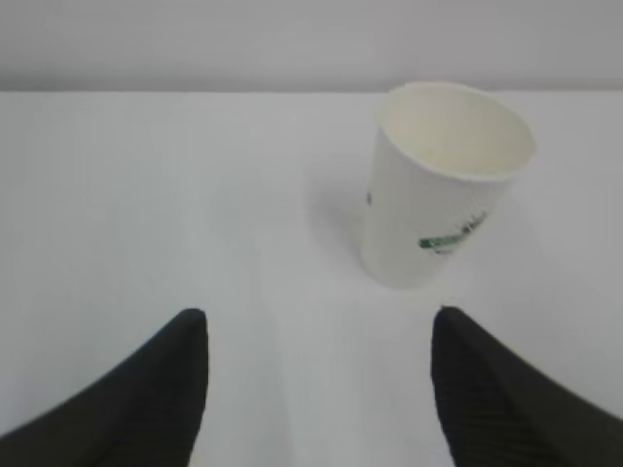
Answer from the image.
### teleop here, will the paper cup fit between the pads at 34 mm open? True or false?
false

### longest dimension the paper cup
126 mm

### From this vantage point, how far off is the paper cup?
232 mm

